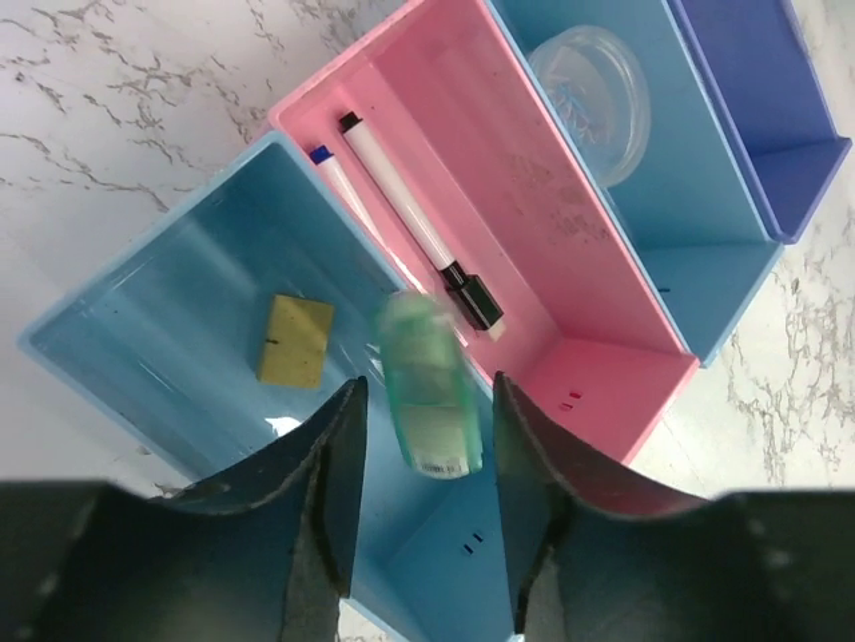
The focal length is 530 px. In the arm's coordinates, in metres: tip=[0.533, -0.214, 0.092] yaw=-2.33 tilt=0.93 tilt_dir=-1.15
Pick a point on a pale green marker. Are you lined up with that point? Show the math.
Pale green marker: at (430, 388)
Where the gripper would land if lowered vertically: (429, 388)
Offset right in the image ≈ -0.006 m
Offset up in the image ≈ 0.002 m
Image right, in the arm's axes = (cos(yaw), sin(yaw)) = (cos(-2.33), sin(-2.33)) = (-0.688, -0.725)
Image up, in the arm's axes = (-sin(yaw), cos(yaw)) = (0.725, -0.688)
Move = offset right × image right + offset up × image up = -0.006 × (-0.688, -0.725) + 0.002 × (0.725, -0.688) = (0.006, 0.003) m
Goal = tip + move = (0.533, -0.214) + (0.006, 0.003) = (0.539, -0.211) m
Length of the move = √(0.006² + 0.003²) = 0.007 m
Lined up (within 0.02 m)? 0.007 < 0.02, so yes
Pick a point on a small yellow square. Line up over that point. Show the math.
Small yellow square: at (297, 340)
Where the gripper would land if lowered vertically: (429, 388)
Offset right in the image ≈ -0.025 m
Offset up in the image ≈ 0.011 m
Image right, in the arm's axes = (cos(yaw), sin(yaw)) = (cos(-2.33), sin(-2.33)) = (-0.688, -0.725)
Image up, in the arm's axes = (-sin(yaw), cos(yaw)) = (0.725, -0.688)
Move = offset right × image right + offset up × image up = -0.025 × (-0.688, -0.725) + 0.011 × (0.725, -0.688) = (0.025, 0.011) m
Goal = tip + move = (0.533, -0.214) + (0.025, 0.011) = (0.558, -0.203) m
Length of the move = √(0.025² + 0.011²) = 0.027 m
Already lined up (within 0.02 m)? 0.027 ≥ 0.02, so no
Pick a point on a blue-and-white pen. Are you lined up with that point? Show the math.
Blue-and-white pen: at (345, 183)
Where the gripper would land if lowered vertically: (429, 388)
Offset right in the image ≈ -0.005 m
Offset up in the image ≈ 0.069 m
Image right, in the arm's axes = (cos(yaw), sin(yaw)) = (cos(-2.33), sin(-2.33)) = (-0.688, -0.725)
Image up, in the arm's axes = (-sin(yaw), cos(yaw)) = (0.725, -0.688)
Move = offset right × image right + offset up × image up = -0.005 × (-0.688, -0.725) + 0.069 × (0.725, -0.688) = (0.053, -0.044) m
Goal = tip + move = (0.533, -0.214) + (0.053, -0.044) = (0.586, -0.258) m
Length of the move = √(0.053² + (-0.044)²) = 0.069 m
Lined up (within 0.02 m)? 0.069 ≥ 0.02, so no
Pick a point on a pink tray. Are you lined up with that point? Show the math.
Pink tray: at (535, 201)
Where the gripper would land if lowered vertically: (429, 388)
Offset right in the image ≈ 0.060 m
Offset up in the image ≈ 0.063 m
Image right, in the arm's axes = (cos(yaw), sin(yaw)) = (cos(-2.33), sin(-2.33)) = (-0.688, -0.725)
Image up, in the arm's axes = (-sin(yaw), cos(yaw)) = (0.725, -0.688)
Move = offset right × image right + offset up × image up = 0.060 × (-0.688, -0.725) + 0.063 × (0.725, -0.688) = (0.004, -0.087) m
Goal = tip + move = (0.533, -0.214) + (0.004, -0.087) = (0.537, -0.301) m
Length of the move = √(0.004² + (-0.087)²) = 0.087 m
Lined up (within 0.02 m)? 0.087 ≥ 0.02, so no
